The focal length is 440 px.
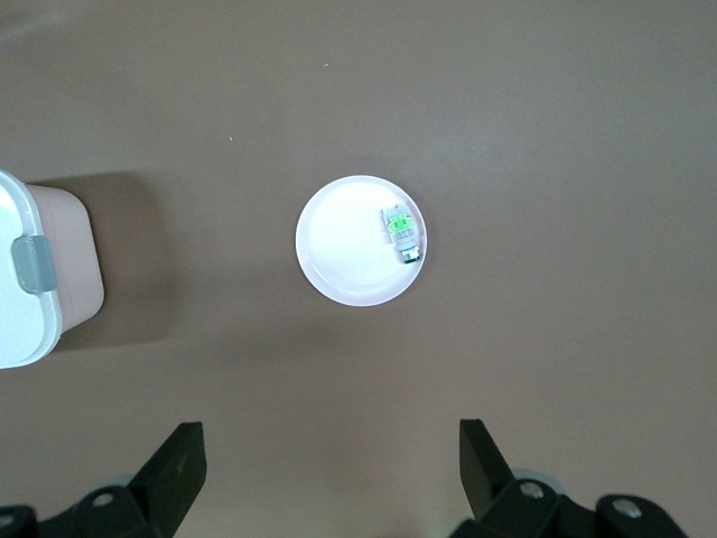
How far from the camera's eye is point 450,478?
0.68m

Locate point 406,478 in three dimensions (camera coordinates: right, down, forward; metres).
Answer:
(0.071, 0.326, 0.679)

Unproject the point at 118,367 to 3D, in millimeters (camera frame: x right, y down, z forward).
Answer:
(-378, 150, 671)

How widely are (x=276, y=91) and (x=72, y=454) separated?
65.8cm

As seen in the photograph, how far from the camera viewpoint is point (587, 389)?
645 millimetres

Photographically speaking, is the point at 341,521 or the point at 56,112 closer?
the point at 56,112

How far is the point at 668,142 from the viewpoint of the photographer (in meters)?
0.59

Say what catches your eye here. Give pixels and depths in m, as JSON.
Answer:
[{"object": "box", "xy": [35, 280], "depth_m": 0.487}, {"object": "pink plate", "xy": [336, 247], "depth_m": 0.623}]

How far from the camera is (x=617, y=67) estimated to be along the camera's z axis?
22.63 inches

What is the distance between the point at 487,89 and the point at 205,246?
45.5cm

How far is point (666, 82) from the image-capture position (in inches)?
22.63

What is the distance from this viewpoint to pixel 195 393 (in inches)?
26.47

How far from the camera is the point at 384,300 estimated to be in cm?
62.5

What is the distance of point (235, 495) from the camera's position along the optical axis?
0.70m

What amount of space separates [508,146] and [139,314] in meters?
0.59

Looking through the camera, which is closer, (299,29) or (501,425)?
(299,29)

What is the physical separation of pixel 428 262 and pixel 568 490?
42.4 cm

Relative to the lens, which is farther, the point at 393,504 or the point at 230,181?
the point at 393,504
